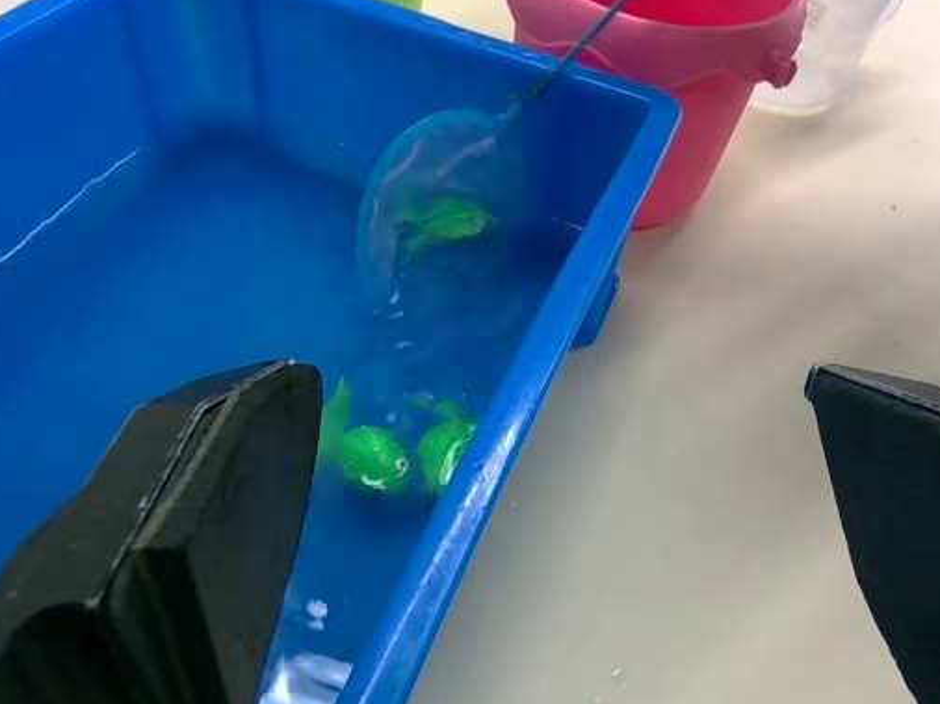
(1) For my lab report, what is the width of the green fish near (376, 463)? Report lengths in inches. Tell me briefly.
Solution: The green fish near (376, 463) is approximately 0.7 inches in width.
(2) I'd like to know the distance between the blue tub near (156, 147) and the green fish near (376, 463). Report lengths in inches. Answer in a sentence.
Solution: The green fish near (376, 463) lies at a distance from the blue tub near (156, 147) of about 6.6 inches.
